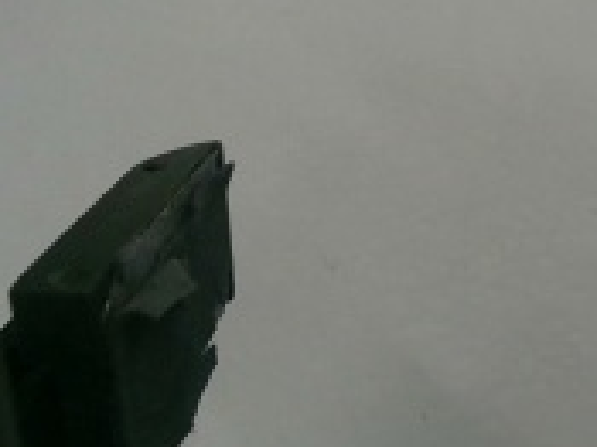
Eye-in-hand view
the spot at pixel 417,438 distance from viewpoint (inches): 6.2
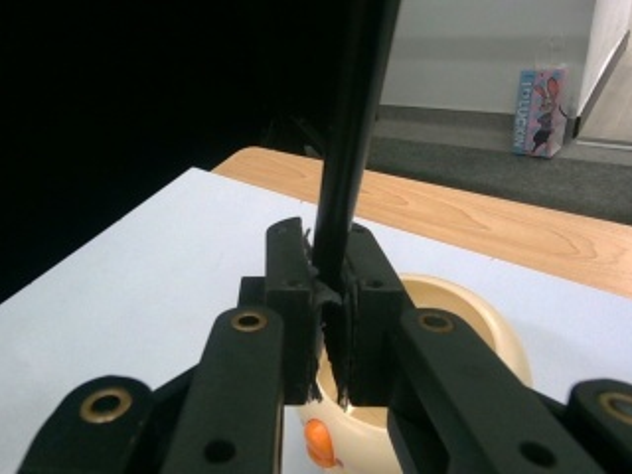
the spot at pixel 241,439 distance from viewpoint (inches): 1.9
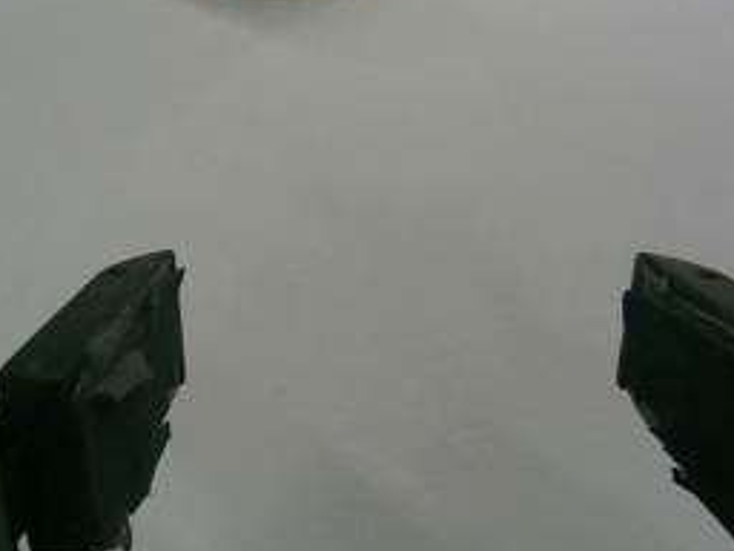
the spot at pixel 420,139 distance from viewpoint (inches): 9.3
